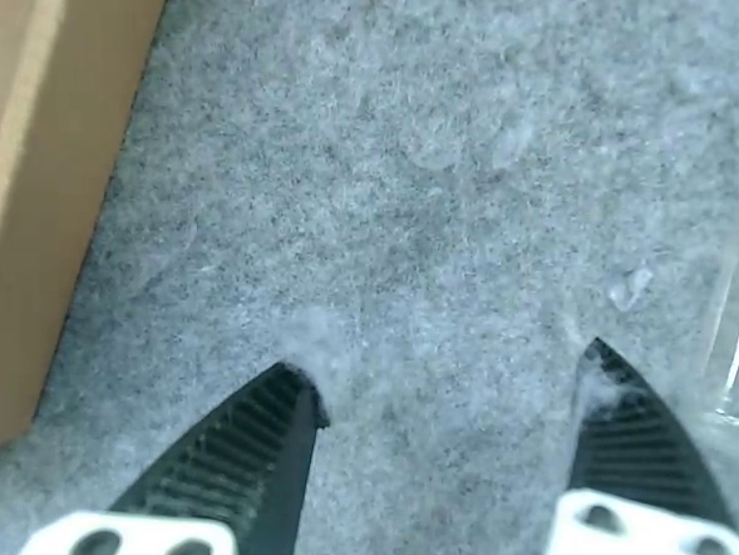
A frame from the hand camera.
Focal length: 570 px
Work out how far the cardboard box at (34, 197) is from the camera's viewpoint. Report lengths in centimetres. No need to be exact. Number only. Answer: 12
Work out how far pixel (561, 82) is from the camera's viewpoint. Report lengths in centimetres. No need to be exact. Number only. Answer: 14
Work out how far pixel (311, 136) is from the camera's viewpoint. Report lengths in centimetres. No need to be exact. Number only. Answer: 14
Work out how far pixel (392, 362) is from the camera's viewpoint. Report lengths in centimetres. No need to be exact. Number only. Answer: 15
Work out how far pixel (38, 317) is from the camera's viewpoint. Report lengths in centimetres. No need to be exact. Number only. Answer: 13
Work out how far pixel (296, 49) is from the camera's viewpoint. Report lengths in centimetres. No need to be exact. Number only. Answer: 14
